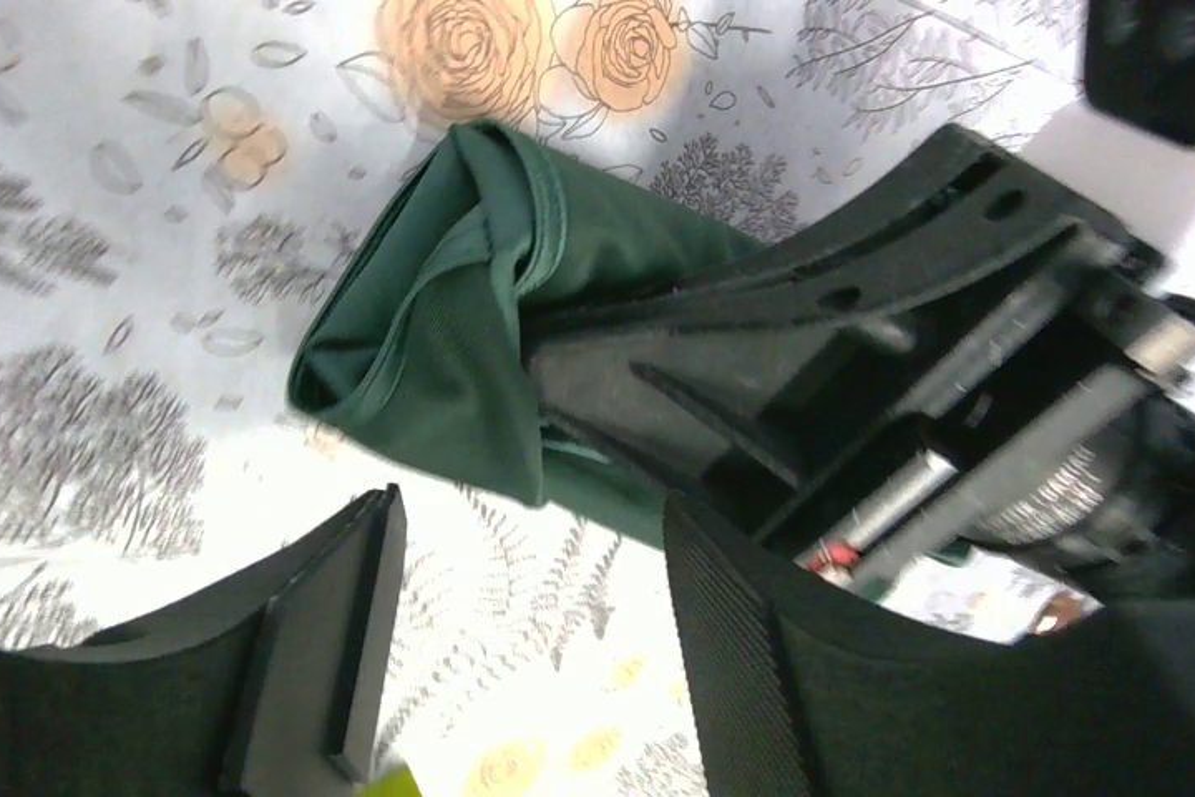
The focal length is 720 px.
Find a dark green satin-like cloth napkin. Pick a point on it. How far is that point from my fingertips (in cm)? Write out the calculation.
Where the fingertips would meet: pixel (529, 496), depth ~ 14.9 cm
Dark green satin-like cloth napkin: pixel (513, 233), depth ~ 13.9 cm
Forward = object depth - fingertip depth = 13.9 - 14.9 = -1.0 cm
Right of the fingertips ~ -0.3 cm
Down from the fingertips ~ -5.2 cm
Total distance = sqrt(forward**2 + right**2 + down**2) = sqrt((-1.0)**2 + (-0.3)**2 + (-5.2)**2) = 5.3 cm
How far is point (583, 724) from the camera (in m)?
0.273
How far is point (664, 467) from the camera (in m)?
0.177
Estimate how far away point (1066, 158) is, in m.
0.159
